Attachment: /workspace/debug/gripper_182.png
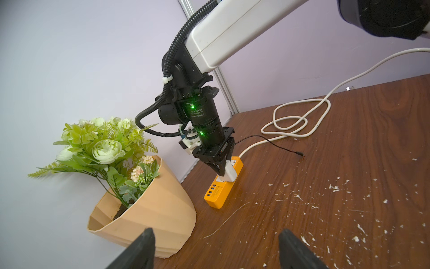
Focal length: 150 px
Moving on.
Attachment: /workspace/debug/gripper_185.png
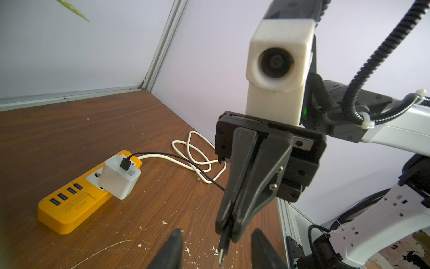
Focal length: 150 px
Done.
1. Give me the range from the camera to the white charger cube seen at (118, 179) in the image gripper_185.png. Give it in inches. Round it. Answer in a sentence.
In camera coordinates, the white charger cube seen at (118, 179) in the image gripper_185.png has a depth of 9 inches.
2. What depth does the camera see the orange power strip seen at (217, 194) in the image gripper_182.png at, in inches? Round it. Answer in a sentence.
From where the picture was taken, the orange power strip seen at (217, 194) in the image gripper_182.png is about 16 inches away.
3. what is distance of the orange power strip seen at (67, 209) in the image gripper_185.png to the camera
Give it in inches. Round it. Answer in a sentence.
Relative to the camera, the orange power strip seen at (67, 209) in the image gripper_185.png sits at a depth of 8 inches.
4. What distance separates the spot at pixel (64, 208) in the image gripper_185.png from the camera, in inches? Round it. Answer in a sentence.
The estimated depth of the spot at pixel (64, 208) in the image gripper_185.png from the camera is 8 inches.
